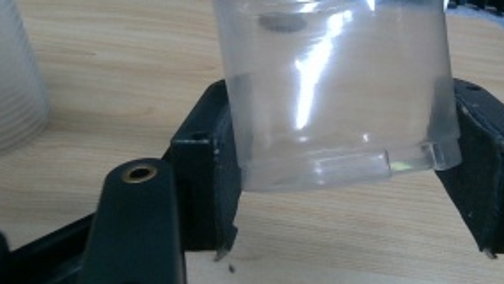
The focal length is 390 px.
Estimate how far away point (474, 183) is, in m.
0.08
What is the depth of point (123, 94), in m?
0.27
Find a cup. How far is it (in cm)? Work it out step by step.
Location: (336, 36)
Edges: (221, 39), (445, 13)
Span in the image = sqrt((445 - 221)^2 + (39 - 13)^2) = 226 px
Actual span: about 4.8 cm
Depth = focal length * actual span / span in the image = 390 * 4.8 / 226 = 8.3 cm
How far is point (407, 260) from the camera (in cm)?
18.7
